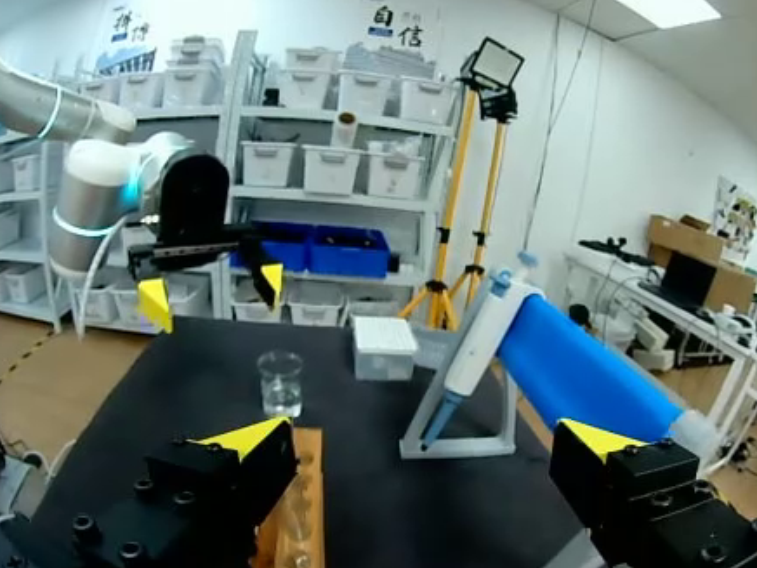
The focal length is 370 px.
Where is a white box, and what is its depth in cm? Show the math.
Pixel: (386, 344)
Edges: (353, 349), (419, 349)
Size in pixels = 419 − 353 = 66 px
True size ≈ 11.3 cm
Depth = focal length × true size / size in pixels = 370 × 11.3 / 66 = 63.3 cm
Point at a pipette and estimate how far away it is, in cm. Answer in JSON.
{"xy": [474, 341], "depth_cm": 32.5}
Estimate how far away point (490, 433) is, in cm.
53.2
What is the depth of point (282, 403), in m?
0.476
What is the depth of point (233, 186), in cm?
163.5
